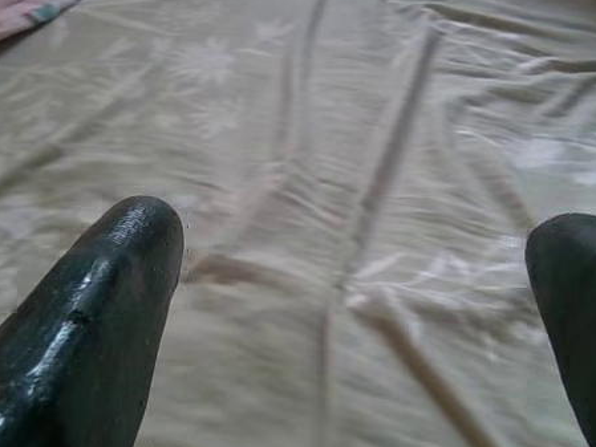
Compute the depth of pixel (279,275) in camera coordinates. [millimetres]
426 mm
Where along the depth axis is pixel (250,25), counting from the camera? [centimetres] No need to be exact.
67 cm
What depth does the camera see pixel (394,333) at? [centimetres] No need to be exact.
39 cm
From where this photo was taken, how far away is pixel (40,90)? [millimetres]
597 mm
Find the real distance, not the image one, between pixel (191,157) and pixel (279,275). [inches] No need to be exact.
7 in
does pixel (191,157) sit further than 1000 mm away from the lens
No
